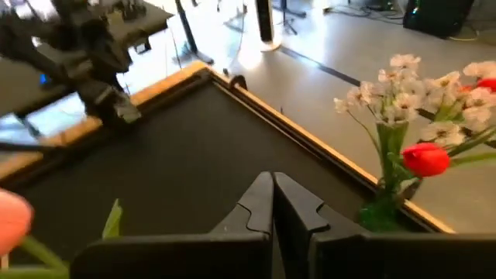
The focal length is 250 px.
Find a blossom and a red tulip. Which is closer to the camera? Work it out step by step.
Blossom: pixel (450, 135), depth ≈ 27.2 cm
Red tulip: pixel (426, 158), depth ≈ 23.5 cm
Depths: 23.5 < 27.2
Closer to the camera: red tulip
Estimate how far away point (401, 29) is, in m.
2.661
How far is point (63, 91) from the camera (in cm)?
94.6
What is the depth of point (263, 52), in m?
2.738
